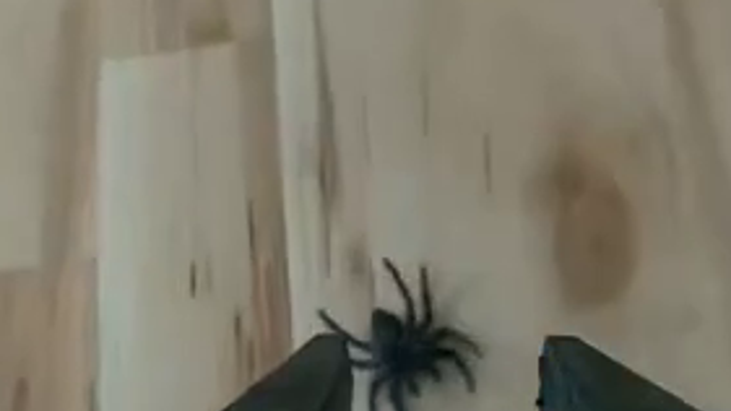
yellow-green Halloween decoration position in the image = Not in this picture.
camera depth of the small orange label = Small orange label not found.
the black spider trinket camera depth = 17.5 cm.
